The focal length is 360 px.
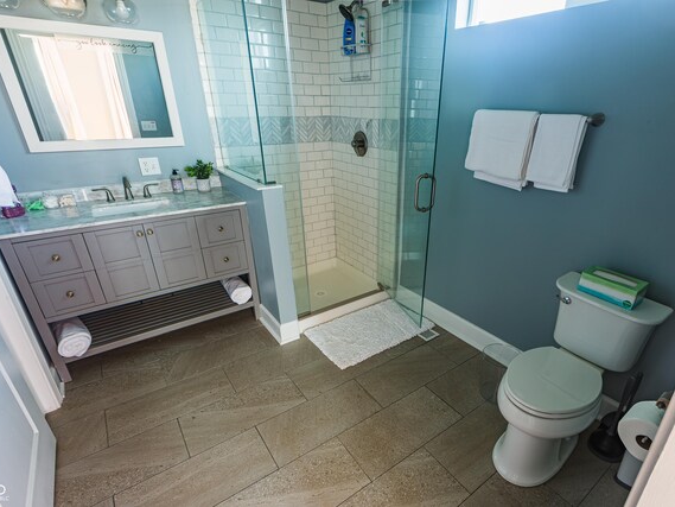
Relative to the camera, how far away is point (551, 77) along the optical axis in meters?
1.59

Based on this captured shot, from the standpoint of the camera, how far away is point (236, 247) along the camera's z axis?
2.45 m

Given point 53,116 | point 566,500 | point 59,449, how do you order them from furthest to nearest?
point 53,116
point 59,449
point 566,500

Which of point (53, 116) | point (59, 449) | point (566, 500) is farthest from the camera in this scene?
point (53, 116)

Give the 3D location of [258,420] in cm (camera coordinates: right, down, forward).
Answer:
(-41, 87, 188)

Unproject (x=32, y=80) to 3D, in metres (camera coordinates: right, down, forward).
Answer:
(-1.71, -0.97, 2.10)

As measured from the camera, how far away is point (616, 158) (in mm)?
1455

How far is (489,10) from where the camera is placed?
5.98 feet

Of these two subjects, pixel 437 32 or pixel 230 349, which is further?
pixel 230 349

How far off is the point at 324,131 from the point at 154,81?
1331mm

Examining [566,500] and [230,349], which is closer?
[566,500]

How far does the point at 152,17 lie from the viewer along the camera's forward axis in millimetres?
2288

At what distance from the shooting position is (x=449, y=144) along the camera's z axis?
2.14 m

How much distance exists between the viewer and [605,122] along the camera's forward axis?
145 centimetres

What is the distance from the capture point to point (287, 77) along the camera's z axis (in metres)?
2.06

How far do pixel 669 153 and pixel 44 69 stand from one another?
3093 millimetres

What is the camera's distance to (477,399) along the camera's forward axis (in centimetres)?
194

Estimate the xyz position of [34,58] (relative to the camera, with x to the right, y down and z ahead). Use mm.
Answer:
(-1682, -1084, 2077)

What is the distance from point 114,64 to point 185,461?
228cm

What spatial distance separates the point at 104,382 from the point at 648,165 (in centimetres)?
294

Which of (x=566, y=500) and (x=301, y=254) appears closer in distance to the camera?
(x=566, y=500)

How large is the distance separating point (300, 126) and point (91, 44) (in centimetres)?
143

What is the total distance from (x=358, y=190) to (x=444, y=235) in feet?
3.20
